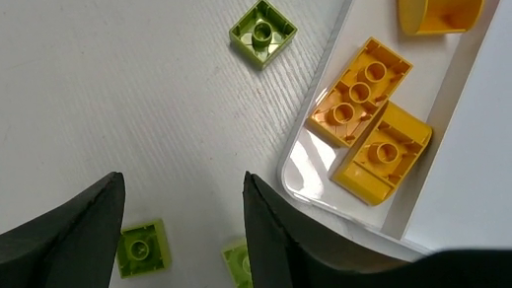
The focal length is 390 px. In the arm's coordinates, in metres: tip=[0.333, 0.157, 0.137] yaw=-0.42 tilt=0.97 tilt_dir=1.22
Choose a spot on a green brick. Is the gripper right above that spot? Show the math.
Green brick: at (235, 254)
Spot straight below the gripper: (207, 177)
Error right in the image ≈ 0.019 m
Error up in the image ≈ -0.048 m
Image right, in the arm's axes = (cos(yaw), sin(yaw)) = (cos(-0.42), sin(-0.42)) = (0.913, -0.408)
Image up, in the arm's axes = (-sin(yaw), cos(yaw)) = (0.408, 0.913)
Move = error right · image right + error up · image up = 0.019 · (0.913, -0.408) + (-0.048) · (0.408, 0.913) = (-0.002, -0.052) m
New position = tip + move = (0.333, 0.157) + (-0.002, -0.052) = (0.331, 0.105) m
Length of the move = √((-0.002)² + (-0.052)²) = 0.052 m
Lined up (within 0.02 m)? 0.052 ≥ 0.02, so no
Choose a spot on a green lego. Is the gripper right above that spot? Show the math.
Green lego: at (263, 31)
Spot straight below the gripper: (207, 177)
Error right in the image ≈ 0.038 m
Error up in the image ≈ 0.098 m
Image right, in the arm's axes = (cos(yaw), sin(yaw)) = (cos(-0.42), sin(-0.42)) = (0.913, -0.408)
Image up, in the arm's axes = (-sin(yaw), cos(yaw)) = (0.408, 0.913)
Move = error right · image right + error up · image up = 0.038 · (0.913, -0.408) + 0.098 · (0.408, 0.913) = (0.075, 0.074) m
New position = tip + move = (0.333, 0.157) + (0.075, 0.074) = (0.408, 0.231) m
Length of the move = √(0.075² + 0.074²) = 0.105 m
Lined up (within 0.02 m)? 0.105 ≥ 0.02, so no
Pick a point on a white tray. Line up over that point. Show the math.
White tray: at (443, 59)
Spot straight below the gripper: (207, 177)
Error right in the image ≈ 0.157 m
Error up in the image ≈ 0.079 m
Image right, in the arm's axes = (cos(yaw), sin(yaw)) = (cos(-0.42), sin(-0.42)) = (0.913, -0.408)
Image up, in the arm's axes = (-sin(yaw), cos(yaw)) = (0.408, 0.913)
Move = error right · image right + error up · image up = 0.157 · (0.913, -0.408) + 0.079 · (0.408, 0.913) = (0.176, 0.008) m
New position = tip + move = (0.333, 0.157) + (0.176, 0.008) = (0.509, 0.165) m
Length of the move = √(0.176² + 0.008²) = 0.176 m
Lined up before the move (within 0.02 m)? 0.176 ≥ 0.02, so no
